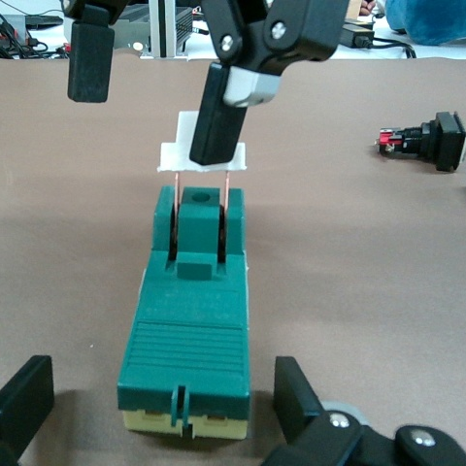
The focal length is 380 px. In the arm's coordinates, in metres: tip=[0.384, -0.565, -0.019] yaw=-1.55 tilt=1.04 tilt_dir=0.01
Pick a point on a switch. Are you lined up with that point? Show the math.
Switch: at (188, 325)
Spot straight below the gripper: (164, 379)
Error right in the image ≈ 0.011 m
Error up in the image ≈ -0.004 m
Image right, in the arm's axes = (cos(yaw), sin(yaw)) = (cos(-1.55), sin(-1.55)) = (0.021, -1.000)
Image up, in the arm's axes = (-sin(yaw), cos(yaw)) = (1.000, 0.021)
Move = error right * image right + error up * image up = 0.011 * (0.021, -1.000) + (-0.004) * (1.000, 0.021) = (-0.004, -0.011) m
New position = tip + move = (0.384, -0.565) + (-0.004, -0.011) = (0.380, -0.576) m
Length of the move = sqrt((-0.004)^2 + (-0.011)^2) = 0.012 m
Lined up (within 0.02 m)? 0.012 < 0.02, so yes
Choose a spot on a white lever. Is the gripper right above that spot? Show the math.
White lever: at (174, 146)
Spot straight below the gripper: (164, 379)
Error right in the image ≈ 0.006 m
Error up in the image ≈ 0.075 m
Image right, in the arm's axes = (cos(yaw), sin(yaw)) = (cos(-1.55), sin(-1.55)) = (0.021, -1.000)
Image up, in the arm's axes = (-sin(yaw), cos(yaw)) = (1.000, 0.021)
Move = error right * image right + error up * image up = 0.006 * (0.021, -1.000) + 0.075 * (1.000, 0.021) = (0.075, -0.004) m
New position = tip + move = (0.384, -0.565) + (0.075, -0.004) = (0.459, -0.569) m
Length of the move = sqrt(0.075^2 + (-0.004)^2) = 0.075 m
Lined up (within 0.02 m)? 0.075 >= 0.02, so no
